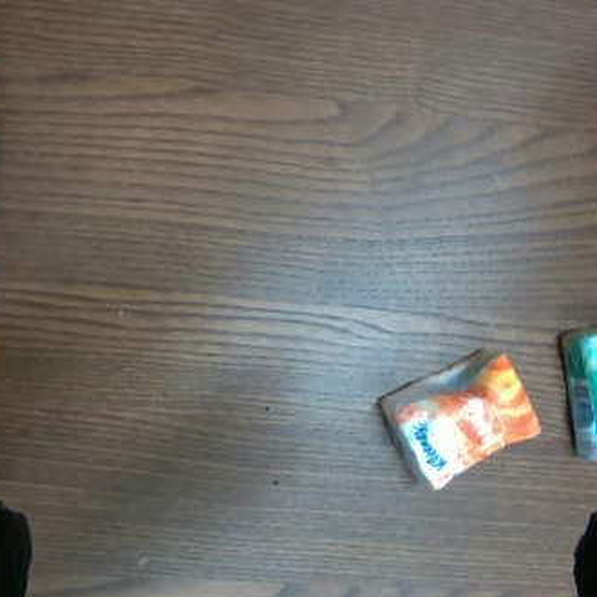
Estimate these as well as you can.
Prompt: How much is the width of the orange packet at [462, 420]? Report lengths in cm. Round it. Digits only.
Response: 8

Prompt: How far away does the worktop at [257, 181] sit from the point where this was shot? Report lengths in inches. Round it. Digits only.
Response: 14

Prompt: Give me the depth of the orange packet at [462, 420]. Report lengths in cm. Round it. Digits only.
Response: 32

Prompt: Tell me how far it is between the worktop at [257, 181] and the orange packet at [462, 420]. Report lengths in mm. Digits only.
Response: 178

